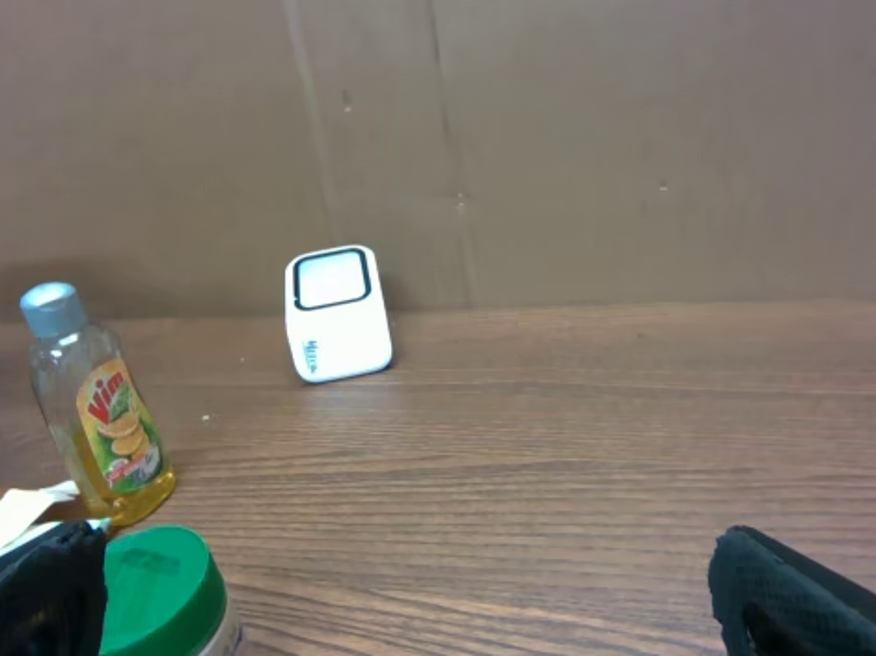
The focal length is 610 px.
### whats the distance gripper tips -> the green-lidded jar @ (153,595)
About 190 millimeters.

### whats the distance gripper tips -> the yellow liquid bottle @ (107,420)
About 354 millimeters.

